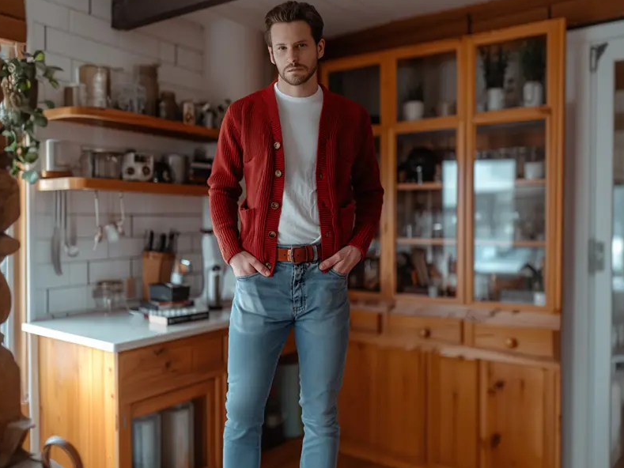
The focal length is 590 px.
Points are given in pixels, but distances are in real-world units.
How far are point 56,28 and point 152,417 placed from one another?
1.58m

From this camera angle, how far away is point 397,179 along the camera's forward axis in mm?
2797

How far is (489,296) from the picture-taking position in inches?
102

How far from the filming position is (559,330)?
7.88 feet

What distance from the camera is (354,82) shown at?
2.94m

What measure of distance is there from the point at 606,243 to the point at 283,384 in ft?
5.33

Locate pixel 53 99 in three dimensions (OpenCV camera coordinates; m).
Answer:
(-1.04, -0.54, 2.34)

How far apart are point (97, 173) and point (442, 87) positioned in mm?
1557

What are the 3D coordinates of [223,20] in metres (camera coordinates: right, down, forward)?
(-0.45, -1.07, 2.94)

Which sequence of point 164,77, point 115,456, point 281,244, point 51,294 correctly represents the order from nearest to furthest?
point 281,244, point 115,456, point 51,294, point 164,77

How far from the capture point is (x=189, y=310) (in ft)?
7.75

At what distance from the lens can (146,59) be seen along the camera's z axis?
8.96 feet

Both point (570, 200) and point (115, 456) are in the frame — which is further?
point (570, 200)

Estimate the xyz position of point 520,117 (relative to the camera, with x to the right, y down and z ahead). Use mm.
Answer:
(858, -480, 2451)

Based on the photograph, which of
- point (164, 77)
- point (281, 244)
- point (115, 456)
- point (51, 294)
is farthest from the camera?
point (164, 77)

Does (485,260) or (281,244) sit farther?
(485,260)

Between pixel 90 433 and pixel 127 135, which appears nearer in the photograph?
pixel 90 433

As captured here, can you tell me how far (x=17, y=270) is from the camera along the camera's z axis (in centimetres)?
228

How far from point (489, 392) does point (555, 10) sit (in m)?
1.69

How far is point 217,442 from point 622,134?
2.05 meters

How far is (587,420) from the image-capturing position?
8.30 feet

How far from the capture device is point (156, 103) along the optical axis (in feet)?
8.39

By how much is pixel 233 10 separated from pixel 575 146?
5.47 ft
